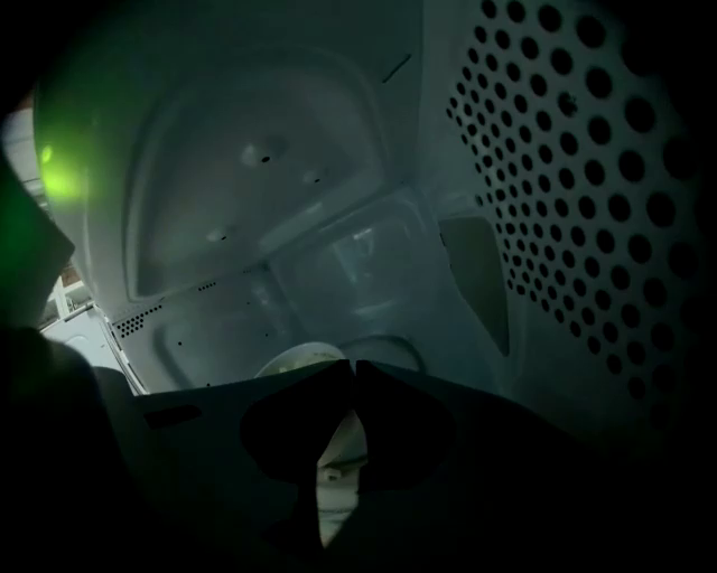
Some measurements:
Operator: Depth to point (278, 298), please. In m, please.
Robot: The camera is 0.338 metres from point (278, 298).
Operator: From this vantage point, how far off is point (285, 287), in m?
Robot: Around 0.337 metres.
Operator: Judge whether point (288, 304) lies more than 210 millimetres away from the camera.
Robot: Yes
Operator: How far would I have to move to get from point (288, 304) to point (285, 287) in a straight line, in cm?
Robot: It comes to 3.9 centimetres.
